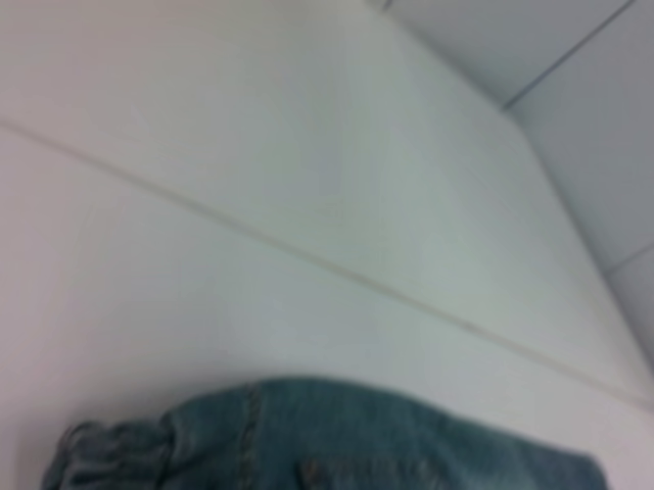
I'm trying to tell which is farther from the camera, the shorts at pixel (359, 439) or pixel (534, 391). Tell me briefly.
Pixel (534, 391) is further away.
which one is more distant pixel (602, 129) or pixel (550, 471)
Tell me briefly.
Pixel (602, 129).
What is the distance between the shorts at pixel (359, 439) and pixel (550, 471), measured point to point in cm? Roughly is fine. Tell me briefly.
Roughly 23 centimetres.
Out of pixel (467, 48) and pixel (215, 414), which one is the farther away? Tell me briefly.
Pixel (467, 48) is further.
